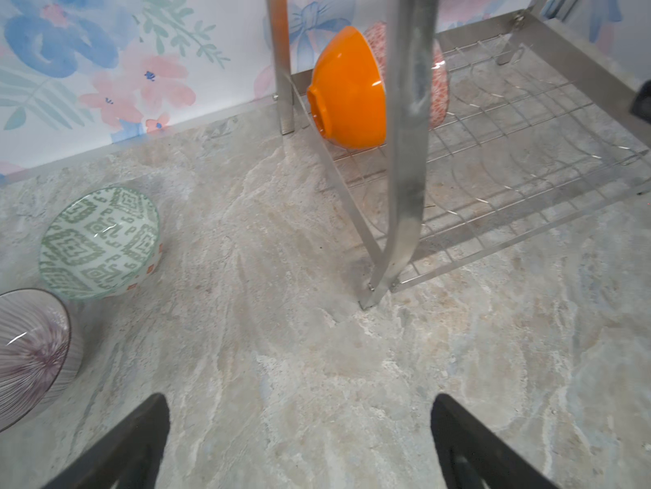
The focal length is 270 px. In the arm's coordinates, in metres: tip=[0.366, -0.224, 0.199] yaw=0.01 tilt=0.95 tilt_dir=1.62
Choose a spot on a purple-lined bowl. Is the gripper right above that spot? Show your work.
Purple-lined bowl: at (6, 364)
Going straight down, the gripper lands at: (309, 407)
Error right in the picture ≈ -0.291 m
Error up in the picture ≈ 0.036 m
Picture right, in the arm's axes = (cos(yaw), sin(yaw)) = (cos(0.01), sin(0.01)) = (1.000, 0.010)
Picture up, in the arm's axes = (-sin(yaw), cos(yaw)) = (-0.010, 1.000)
Move = error right · picture right + error up · picture up = -0.291 · (1.000, 0.010) + 0.036 · (-0.010, 1.000) = (-0.291, 0.033) m
New position = tip + move = (0.366, -0.224) + (-0.291, 0.033) = (0.075, -0.191) m
Length of the move = √((-0.291)² + 0.033²) = 0.293 m
Lined up (within 0.02 m)? 0.293 ≥ 0.02, so no
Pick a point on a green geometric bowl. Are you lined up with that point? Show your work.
Green geometric bowl: at (101, 245)
Going straight down, the gripper lands at: (309, 407)
Error right in the picture ≈ -0.238 m
Error up in the picture ≈ 0.156 m
Picture right, in the arm's axes = (cos(yaw), sin(yaw)) = (cos(0.01), sin(0.01)) = (1.000, 0.010)
Picture up, in the arm's axes = (-sin(yaw), cos(yaw)) = (-0.010, 1.000)
Move = error right · picture right + error up · picture up = -0.238 · (1.000, 0.010) + 0.156 · (-0.010, 1.000) = (-0.240, 0.154) m
New position = tip + move = (0.366, -0.224) + (-0.240, 0.154) = (0.126, -0.070) m
Length of the move = √((-0.240)² + 0.154²) = 0.285 m
Lined up (within 0.02 m)? 0.285 ≥ 0.02, so no
